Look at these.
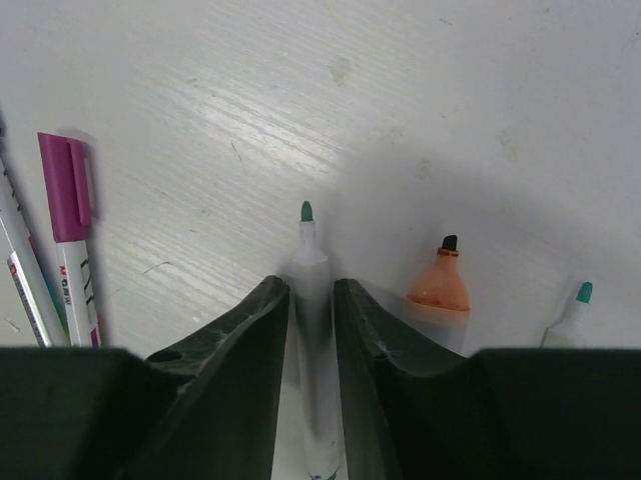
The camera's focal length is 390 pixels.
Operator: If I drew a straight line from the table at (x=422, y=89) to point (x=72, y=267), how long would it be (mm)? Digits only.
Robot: 146
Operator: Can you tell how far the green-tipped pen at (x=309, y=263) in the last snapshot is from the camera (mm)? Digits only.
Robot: 143
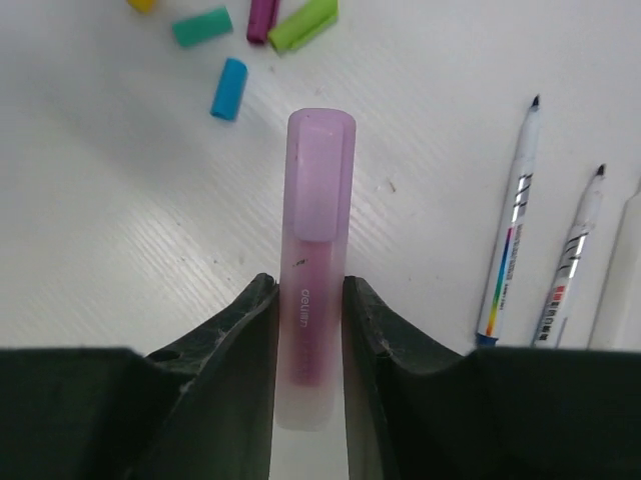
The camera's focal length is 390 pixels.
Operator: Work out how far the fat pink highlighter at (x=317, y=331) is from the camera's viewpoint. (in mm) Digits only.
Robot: 139
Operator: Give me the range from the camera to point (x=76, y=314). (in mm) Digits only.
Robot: 209
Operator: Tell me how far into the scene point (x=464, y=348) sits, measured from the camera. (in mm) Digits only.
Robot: 205
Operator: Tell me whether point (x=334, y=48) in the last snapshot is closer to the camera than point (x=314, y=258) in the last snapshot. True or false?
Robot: False
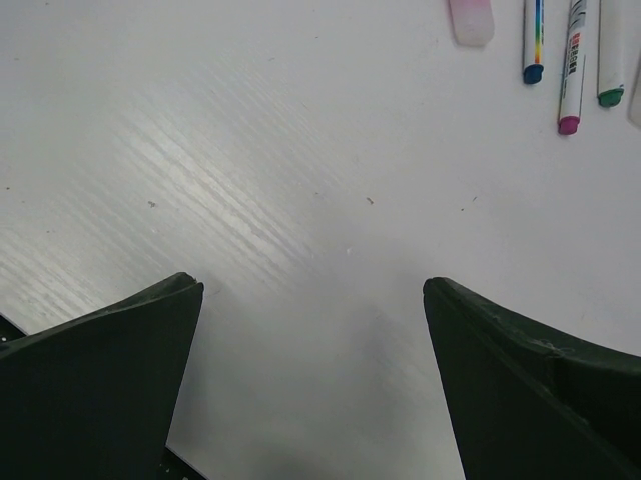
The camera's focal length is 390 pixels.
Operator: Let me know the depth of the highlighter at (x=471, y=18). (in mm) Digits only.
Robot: 237
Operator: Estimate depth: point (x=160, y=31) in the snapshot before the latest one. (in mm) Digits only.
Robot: 212
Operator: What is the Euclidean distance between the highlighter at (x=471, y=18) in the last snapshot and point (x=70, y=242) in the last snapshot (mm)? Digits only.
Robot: 250
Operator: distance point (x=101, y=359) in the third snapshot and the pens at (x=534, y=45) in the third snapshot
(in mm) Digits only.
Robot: 276
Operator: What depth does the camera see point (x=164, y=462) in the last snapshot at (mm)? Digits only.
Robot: 159
